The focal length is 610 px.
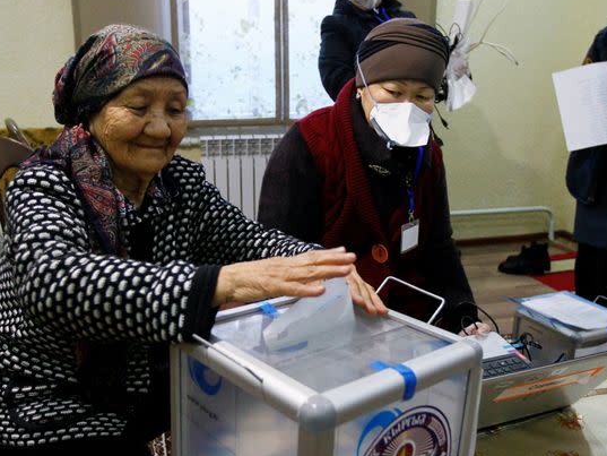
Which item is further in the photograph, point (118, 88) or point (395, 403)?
point (118, 88)

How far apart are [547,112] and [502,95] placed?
383 millimetres

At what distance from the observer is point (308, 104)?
3.62m

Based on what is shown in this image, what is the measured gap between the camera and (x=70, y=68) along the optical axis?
1.00m

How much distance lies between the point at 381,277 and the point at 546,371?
447 millimetres

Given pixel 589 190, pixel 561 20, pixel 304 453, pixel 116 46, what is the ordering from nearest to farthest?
pixel 304 453
pixel 116 46
pixel 589 190
pixel 561 20

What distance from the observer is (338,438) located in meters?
0.60

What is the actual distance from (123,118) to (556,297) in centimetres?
111

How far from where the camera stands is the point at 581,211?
2.48m

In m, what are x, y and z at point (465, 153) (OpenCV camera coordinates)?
(1.07, -0.49, 4.07)

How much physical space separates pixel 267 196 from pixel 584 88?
1.52 m

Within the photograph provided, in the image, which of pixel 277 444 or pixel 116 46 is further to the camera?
pixel 116 46

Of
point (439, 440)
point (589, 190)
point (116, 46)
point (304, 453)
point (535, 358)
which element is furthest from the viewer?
point (589, 190)

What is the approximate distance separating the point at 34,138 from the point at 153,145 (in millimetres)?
2292

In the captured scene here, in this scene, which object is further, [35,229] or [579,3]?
[579,3]

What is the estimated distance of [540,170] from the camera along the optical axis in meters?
4.28

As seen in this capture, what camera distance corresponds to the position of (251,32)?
3.39 metres

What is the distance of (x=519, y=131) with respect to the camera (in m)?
4.16

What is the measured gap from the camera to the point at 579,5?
4.08 meters

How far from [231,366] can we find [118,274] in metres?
0.20

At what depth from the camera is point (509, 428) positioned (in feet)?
4.61

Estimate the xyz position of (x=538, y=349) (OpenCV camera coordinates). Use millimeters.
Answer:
(549, 283, 1424)

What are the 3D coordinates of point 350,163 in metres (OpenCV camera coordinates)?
(0.11, -0.15, 1.44)
